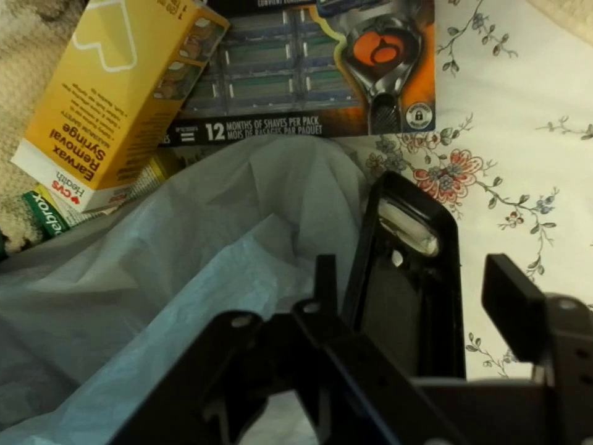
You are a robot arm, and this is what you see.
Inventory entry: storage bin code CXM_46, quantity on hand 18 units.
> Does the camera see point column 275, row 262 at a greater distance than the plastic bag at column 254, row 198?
No.
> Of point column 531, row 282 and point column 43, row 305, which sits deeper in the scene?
point column 43, row 305
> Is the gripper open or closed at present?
It appears open.
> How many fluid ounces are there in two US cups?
16 US fluid ounces.
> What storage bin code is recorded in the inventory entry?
The recorded storage bin code is CXM_46.
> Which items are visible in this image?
The image shows a yellow and white box, a packaged set of razors, a partly hidden green package, a translucent plastic bag, a black tray-like object, a floral cloth and black gripper parts.
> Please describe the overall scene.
Several retail packages lie along the upper part of the view, next to a pale plastic bag and a black rounded container. A white cloth with a floral pattern covers the surface on the right. Dark mechanical parts, apparently belonging to the gripper, occupy the lower part of the view.
